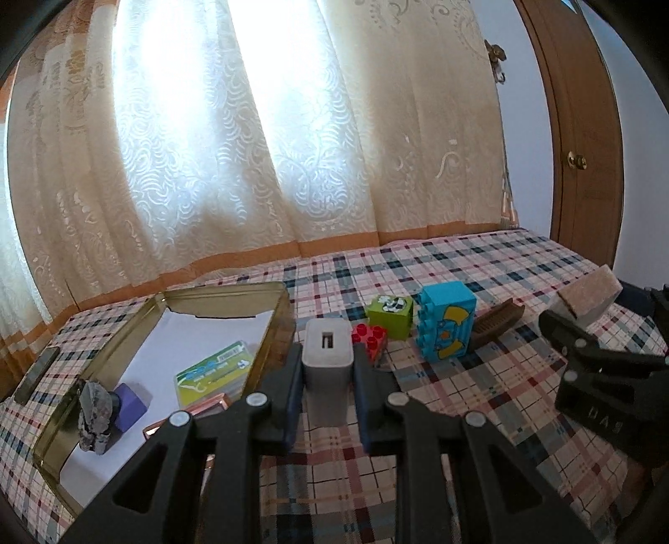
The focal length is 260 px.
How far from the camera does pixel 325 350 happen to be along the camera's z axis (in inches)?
4.40

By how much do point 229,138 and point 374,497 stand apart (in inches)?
18.01

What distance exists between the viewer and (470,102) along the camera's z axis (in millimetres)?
331

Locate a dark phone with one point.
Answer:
[38,375]

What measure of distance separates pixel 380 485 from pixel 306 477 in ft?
0.157

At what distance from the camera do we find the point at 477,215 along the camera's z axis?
0.461 m

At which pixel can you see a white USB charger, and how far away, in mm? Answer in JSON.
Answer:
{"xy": [326, 356], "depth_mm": 108}

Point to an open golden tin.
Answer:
[274, 310]

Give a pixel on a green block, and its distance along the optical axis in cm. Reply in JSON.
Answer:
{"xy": [389, 316], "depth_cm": 23.5}

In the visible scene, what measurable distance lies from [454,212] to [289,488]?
51.0 centimetres

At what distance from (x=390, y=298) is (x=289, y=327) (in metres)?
0.108

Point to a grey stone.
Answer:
(94, 414)

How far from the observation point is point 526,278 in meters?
0.296

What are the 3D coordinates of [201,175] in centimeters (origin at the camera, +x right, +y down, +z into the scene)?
(-22.2, -19.7, 38.3)

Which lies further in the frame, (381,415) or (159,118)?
(159,118)

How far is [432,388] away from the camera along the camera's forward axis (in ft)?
0.599

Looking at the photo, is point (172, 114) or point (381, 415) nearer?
point (381, 415)

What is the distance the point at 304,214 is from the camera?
426mm

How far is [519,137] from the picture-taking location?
0.429 metres

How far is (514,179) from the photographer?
479mm

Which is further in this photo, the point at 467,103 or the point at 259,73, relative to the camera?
the point at 467,103

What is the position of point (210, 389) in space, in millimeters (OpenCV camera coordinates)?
(-89, 79, 170)

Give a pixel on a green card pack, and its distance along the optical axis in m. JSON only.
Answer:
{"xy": [215, 370], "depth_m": 0.187}
